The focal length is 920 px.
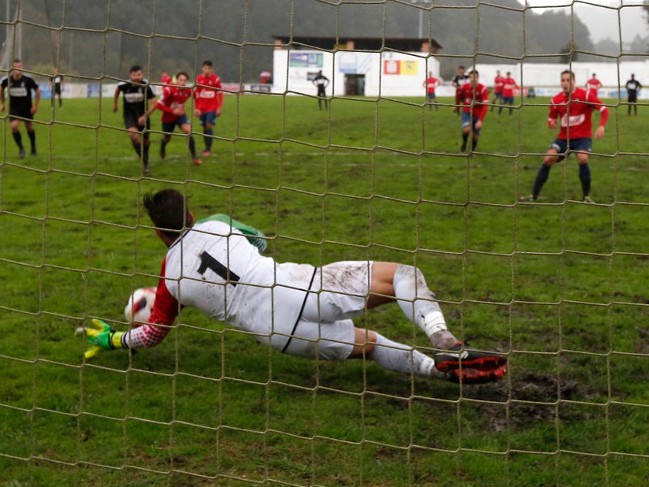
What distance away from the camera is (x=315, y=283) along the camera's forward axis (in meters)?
4.58

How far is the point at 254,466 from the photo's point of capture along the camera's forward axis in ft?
12.7

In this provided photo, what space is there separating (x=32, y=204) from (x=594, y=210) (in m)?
6.51

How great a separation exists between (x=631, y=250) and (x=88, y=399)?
5.50 m

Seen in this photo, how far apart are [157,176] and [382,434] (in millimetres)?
9051

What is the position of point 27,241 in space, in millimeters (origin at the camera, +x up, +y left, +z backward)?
(18, 2763, -8512)

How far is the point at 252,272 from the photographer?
14.7 feet

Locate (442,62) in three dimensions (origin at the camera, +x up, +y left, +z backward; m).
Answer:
(8.68, -5.65, -44.23)

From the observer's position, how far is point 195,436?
163 inches

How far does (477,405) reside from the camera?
14.8 ft

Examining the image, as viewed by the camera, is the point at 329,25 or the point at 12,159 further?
the point at 12,159

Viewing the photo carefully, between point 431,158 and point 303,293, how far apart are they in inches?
442

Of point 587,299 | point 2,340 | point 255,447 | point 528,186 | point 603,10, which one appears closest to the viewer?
point 603,10

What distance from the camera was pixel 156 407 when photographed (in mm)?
4459

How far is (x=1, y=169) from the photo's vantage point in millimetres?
3650

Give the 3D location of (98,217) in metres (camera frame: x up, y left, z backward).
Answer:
(0.28, 2.49, -10.07)

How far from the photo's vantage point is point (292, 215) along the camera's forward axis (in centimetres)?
981

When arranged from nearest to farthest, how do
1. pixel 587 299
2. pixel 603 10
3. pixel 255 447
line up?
pixel 603 10 → pixel 255 447 → pixel 587 299

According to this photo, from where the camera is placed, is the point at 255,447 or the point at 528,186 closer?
the point at 255,447

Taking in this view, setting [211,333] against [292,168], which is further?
[292,168]

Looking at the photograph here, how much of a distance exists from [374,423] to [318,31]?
7.31ft

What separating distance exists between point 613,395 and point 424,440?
1154 mm

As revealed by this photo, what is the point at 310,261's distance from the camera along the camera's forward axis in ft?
25.4
